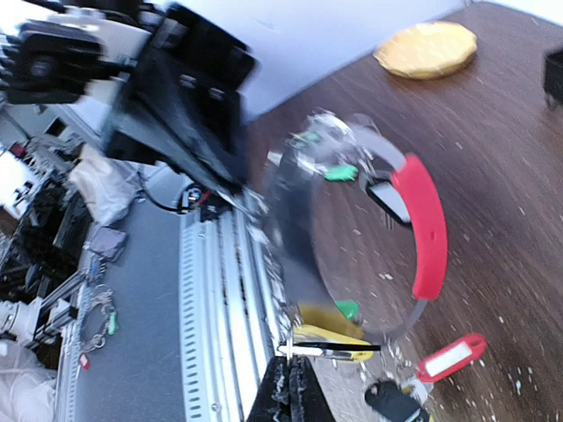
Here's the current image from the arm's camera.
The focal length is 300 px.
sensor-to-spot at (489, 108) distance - 33 centimeters
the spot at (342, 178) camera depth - 40 centimeters
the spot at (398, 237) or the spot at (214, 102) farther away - The spot at (398, 237)
